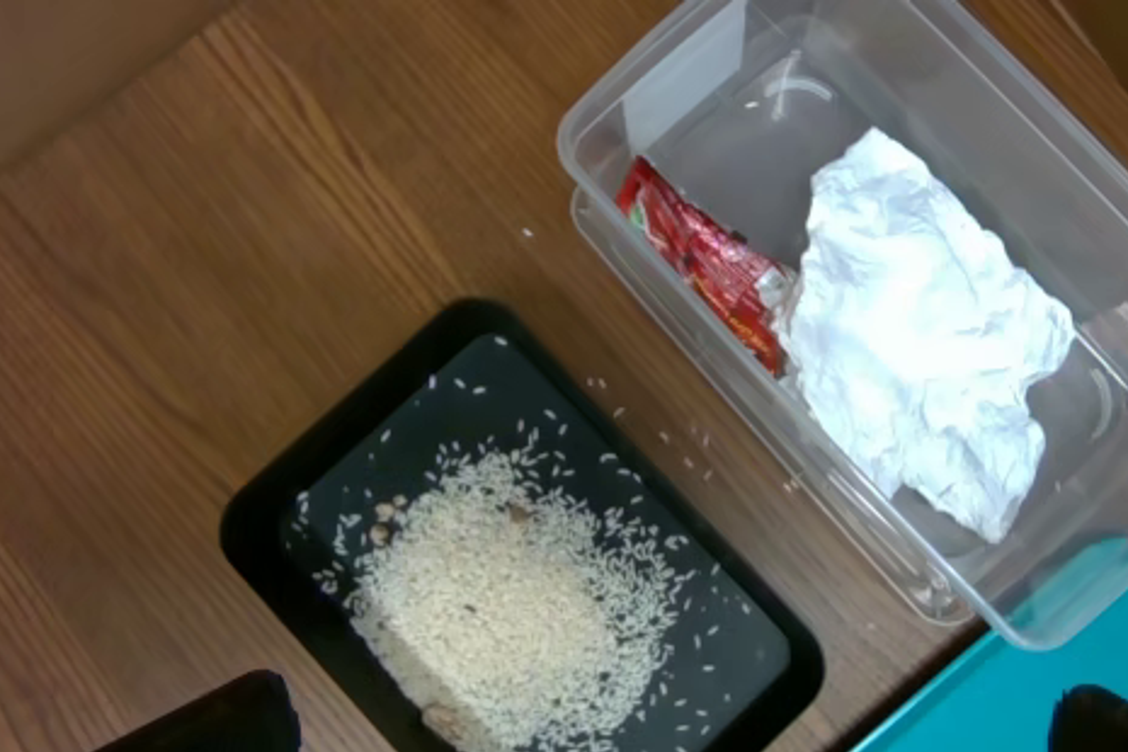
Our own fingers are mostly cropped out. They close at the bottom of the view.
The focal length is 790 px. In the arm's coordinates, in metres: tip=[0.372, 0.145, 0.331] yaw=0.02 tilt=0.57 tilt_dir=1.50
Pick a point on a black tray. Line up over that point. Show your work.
Black tray: pixel (741, 680)
Going straight down, the gripper lands at: (638, 571)
Gap right in the image ≈ 0.056 m
Gap up in the image ≈ -0.058 m
Image right, in the arm's axes = (cos(yaw), sin(yaw)) = (cos(0.02), sin(0.02)) = (1.000, 0.020)
Image up, in the arm's axes = (-sin(yaw), cos(yaw)) = (-0.020, 1.000)
Move = gap right × image right + gap up × image up = 0.056 × (1.000, 0.020) + (-0.058) × (-0.020, 1.000) = (0.057, -0.057) m
New position = tip + move = (0.372, 0.145) + (0.057, -0.057) = (0.429, 0.088) m
Length of the move = √(0.057² + (-0.057)²) = 0.081 m
Already lined up (within 0.02 m)? 0.081 ≥ 0.02, so no
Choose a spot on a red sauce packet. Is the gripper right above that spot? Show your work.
Red sauce packet: pixel (714, 263)
Going straight down, the gripper lands at: (638, 571)
Gap right in the image ≈ 0.038 m
Gap up in the image ≈ 0.166 m
Image right, in the arm's axes = (cos(yaw), sin(yaw)) = (cos(0.02), sin(0.02)) = (1.000, 0.020)
Image up, in the arm's axes = (-sin(yaw), cos(yaw)) = (-0.020, 1.000)
Move = gap right × image right + gap up × image up = 0.038 × (1.000, 0.020) + 0.166 × (-0.020, 1.000) = (0.035, 0.167) m
New position = tip + move = (0.372, 0.145) + (0.035, 0.167) = (0.407, 0.312) m
Length of the move = √(0.035² + 0.167²) = 0.171 m
Lined up (within 0.02 m)? 0.171 ≥ 0.02, so no
